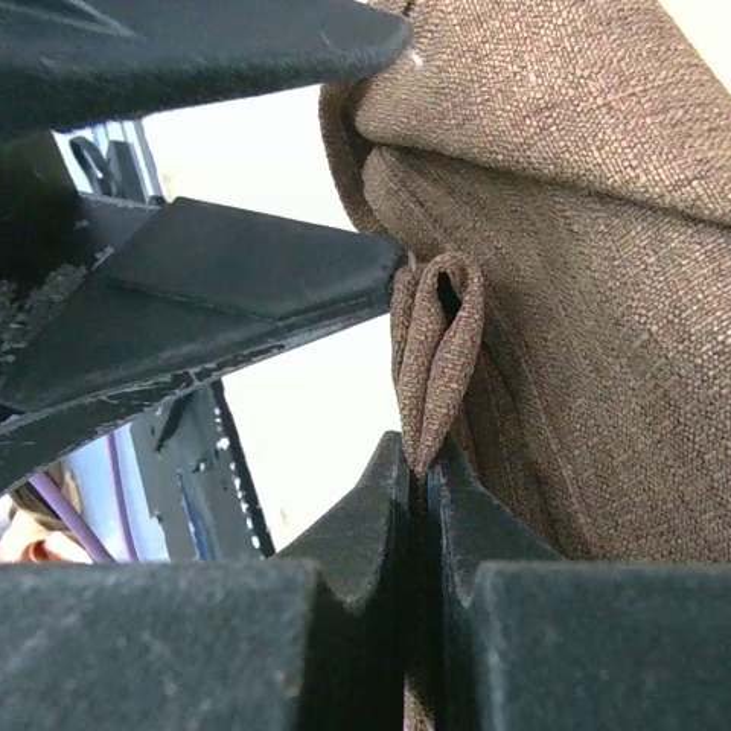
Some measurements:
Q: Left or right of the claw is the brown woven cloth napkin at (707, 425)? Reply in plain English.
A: From the hand's current position, the brown woven cloth napkin at (707, 425) is to the right.
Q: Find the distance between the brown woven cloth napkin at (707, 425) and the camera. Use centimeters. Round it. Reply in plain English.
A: The depth of the brown woven cloth napkin at (707, 425) is 10 cm.
